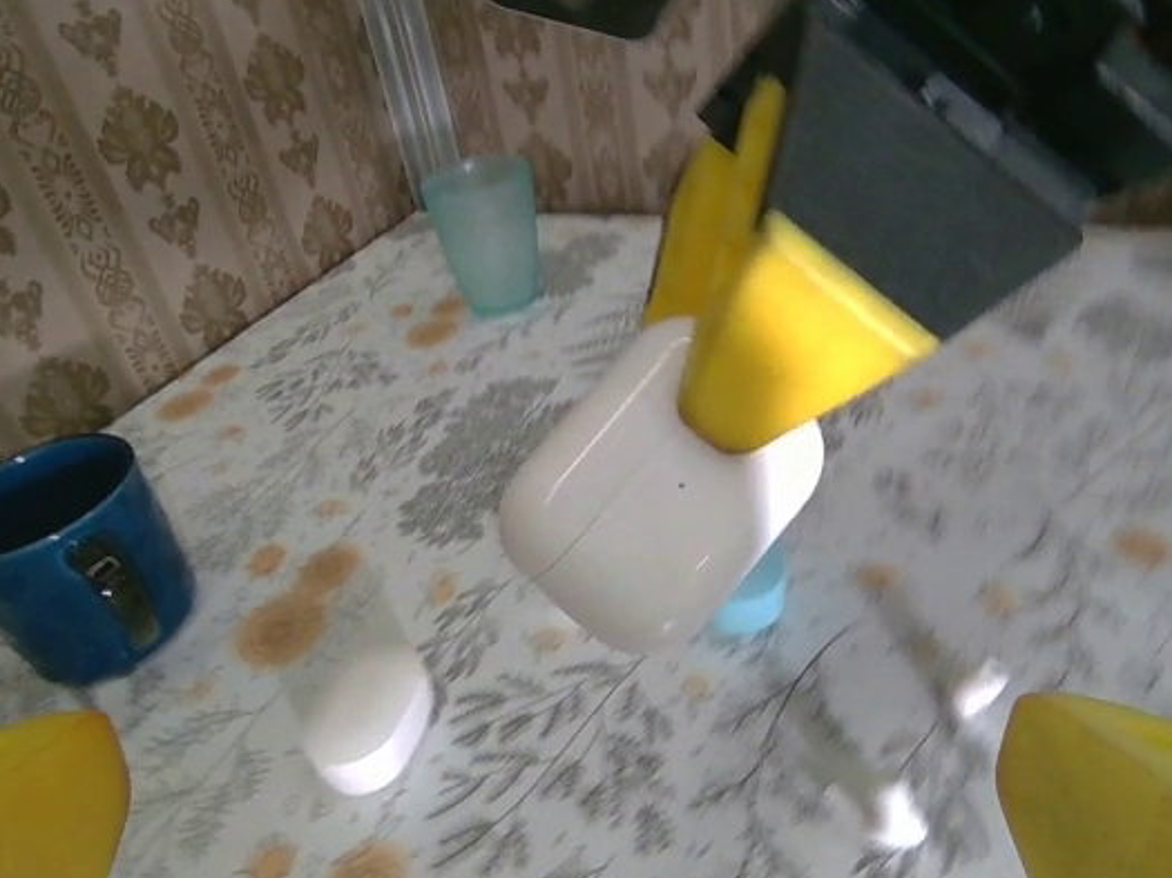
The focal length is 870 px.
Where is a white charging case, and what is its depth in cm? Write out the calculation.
Pixel: (637, 523)
Endpoints: (567, 417), (748, 566)
Apparent size = √((748 − 567)² + (566 − 417)²) = 234 px
Physical size ≈ 4.1 cm
Distance from the camera = focal length × physical size ÷ apparent size = 870 × 4.1 ÷ 234 = 15.2 cm
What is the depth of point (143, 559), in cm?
38.6
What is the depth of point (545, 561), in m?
0.153
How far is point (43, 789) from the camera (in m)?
0.080
